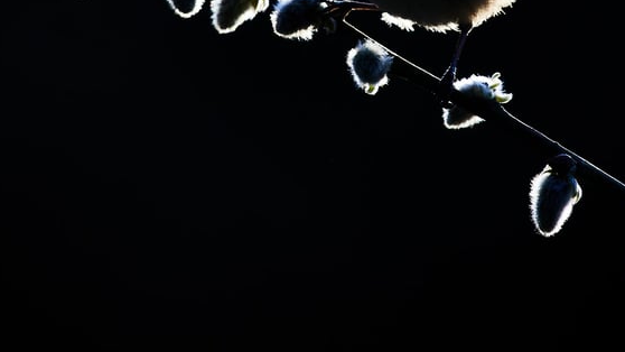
[INFO] the fuzzy white catkin bud located at (x=553, y=195) span across (mm): 15
[INFO] the fuzzy white catkin bud located at (x=553, y=195) distance from lens (mm): 456
